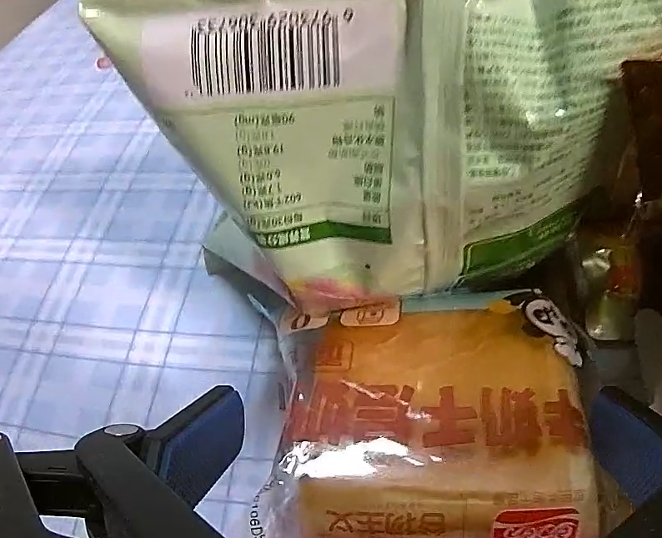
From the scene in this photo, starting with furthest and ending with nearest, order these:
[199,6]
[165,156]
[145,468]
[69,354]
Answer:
1. [165,156]
2. [69,354]
3. [199,6]
4. [145,468]

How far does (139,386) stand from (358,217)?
9.7 cm

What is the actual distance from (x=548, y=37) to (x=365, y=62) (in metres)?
0.04

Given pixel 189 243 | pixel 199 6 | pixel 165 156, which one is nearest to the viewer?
pixel 199 6

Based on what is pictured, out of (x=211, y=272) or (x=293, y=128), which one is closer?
(x=293, y=128)

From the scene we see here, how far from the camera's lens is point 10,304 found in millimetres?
230

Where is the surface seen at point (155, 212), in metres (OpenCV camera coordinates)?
(-0.077, -0.024, 0.263)

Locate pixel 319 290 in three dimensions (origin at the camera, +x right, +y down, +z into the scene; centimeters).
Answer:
(-0.3, 0.6, 17.4)

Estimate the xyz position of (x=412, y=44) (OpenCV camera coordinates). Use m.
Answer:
(0.018, -0.051, 0.134)

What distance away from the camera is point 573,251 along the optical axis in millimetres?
211

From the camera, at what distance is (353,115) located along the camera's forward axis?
5.68 inches

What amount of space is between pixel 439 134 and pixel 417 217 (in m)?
0.02

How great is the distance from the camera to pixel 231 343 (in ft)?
0.69

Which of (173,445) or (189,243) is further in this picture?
(189,243)

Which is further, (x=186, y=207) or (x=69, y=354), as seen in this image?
(x=186, y=207)

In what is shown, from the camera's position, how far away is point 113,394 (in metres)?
0.20

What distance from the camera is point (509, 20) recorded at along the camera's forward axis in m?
0.13

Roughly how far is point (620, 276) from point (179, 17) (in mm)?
164

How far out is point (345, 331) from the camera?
17.6cm

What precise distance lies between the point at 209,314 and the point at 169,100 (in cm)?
9.6

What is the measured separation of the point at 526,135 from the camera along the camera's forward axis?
143 mm

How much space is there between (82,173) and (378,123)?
197 mm

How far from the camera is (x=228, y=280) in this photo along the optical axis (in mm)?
231
